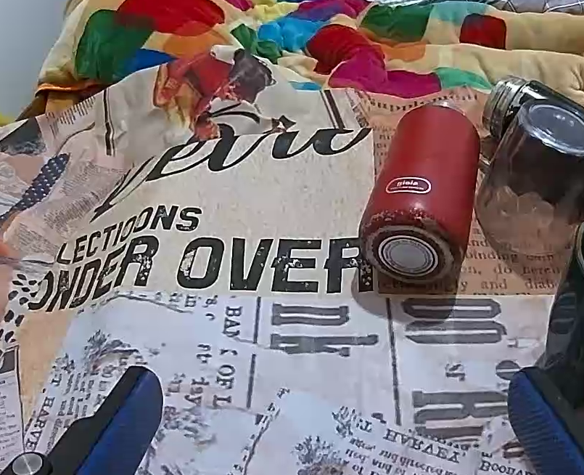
For the log: distance between pixel <446, 362> and the red bottle near <421, 195> in inches?
~3.5 inches
For the log: distance between pixel <471, 153> and pixel <124, 115> in inches?
~18.7 inches
For the log: distance between pixel <302, 209> and pixel <149, 304> in inches?
~4.7 inches
For the log: distance between pixel <202, 32> and pixel <116, 192> in inches?
~13.6 inches
With the red bottle near <421, 195> as zero, what's the depth of pixel <149, 304> in inches?
~1.7 inches
Find the depth of pixel <471, 153>. (in inches)
~10.0 inches
For this image, is the camera closer to pixel <202, 32> or not, when compared with pixel <116, 192>?
no
What's the depth to pixel <302, 209> in inches?
~12.0 inches
